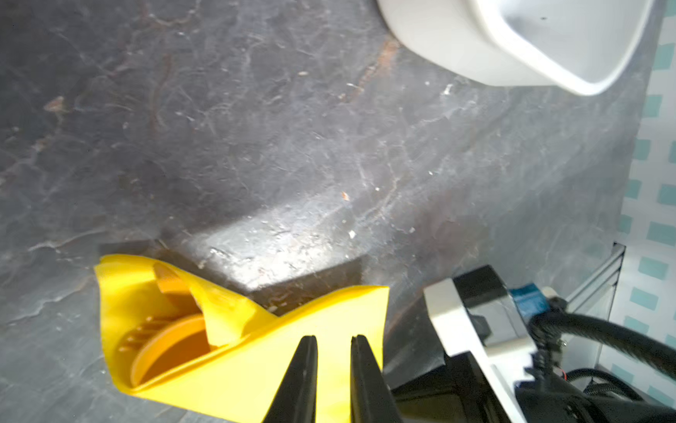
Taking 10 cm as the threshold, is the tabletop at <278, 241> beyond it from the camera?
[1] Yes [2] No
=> 1
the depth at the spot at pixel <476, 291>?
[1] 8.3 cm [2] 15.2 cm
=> 2
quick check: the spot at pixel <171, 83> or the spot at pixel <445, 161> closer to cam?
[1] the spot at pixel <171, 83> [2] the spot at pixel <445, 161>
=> 1
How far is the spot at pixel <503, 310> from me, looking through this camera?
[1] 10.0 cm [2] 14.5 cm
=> 2
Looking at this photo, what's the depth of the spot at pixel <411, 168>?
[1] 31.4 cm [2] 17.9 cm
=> 2
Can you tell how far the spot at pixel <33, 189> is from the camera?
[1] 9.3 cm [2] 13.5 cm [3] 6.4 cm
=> 1
